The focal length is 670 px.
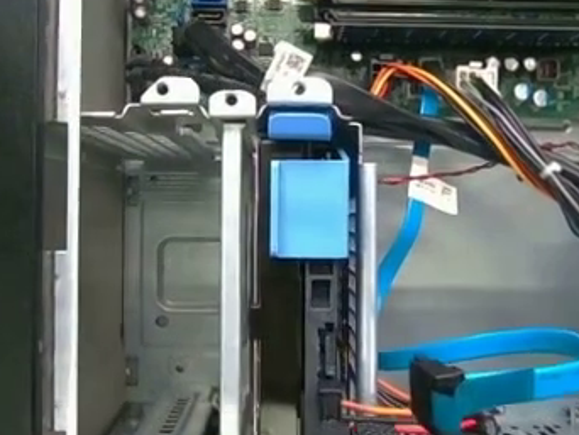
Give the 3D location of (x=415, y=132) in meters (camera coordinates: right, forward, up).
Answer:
(0.050, 0.265, 0.034)

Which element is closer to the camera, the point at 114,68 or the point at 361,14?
the point at 114,68

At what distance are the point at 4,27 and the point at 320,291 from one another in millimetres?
104

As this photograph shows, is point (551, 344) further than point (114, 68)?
No

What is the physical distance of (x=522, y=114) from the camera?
32.2 cm

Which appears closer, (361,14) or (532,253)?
(361,14)

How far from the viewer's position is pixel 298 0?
0.317 meters

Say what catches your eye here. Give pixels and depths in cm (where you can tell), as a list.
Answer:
- disk (308, 290): 18.4 cm
- cables (442, 408)
- drive cage (151, 341): 33.1 cm

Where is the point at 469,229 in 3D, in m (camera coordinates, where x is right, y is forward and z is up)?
(0.092, 0.339, -0.006)

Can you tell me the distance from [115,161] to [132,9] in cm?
7.1

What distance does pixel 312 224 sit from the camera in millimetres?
178

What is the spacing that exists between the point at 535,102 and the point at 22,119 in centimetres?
23.8

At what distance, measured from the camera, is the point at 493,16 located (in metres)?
0.314

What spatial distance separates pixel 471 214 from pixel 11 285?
0.239 m

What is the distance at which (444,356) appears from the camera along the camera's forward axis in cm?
22.1

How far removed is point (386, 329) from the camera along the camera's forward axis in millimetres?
338

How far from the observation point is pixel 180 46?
0.294m

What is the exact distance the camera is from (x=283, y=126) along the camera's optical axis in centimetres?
17.4
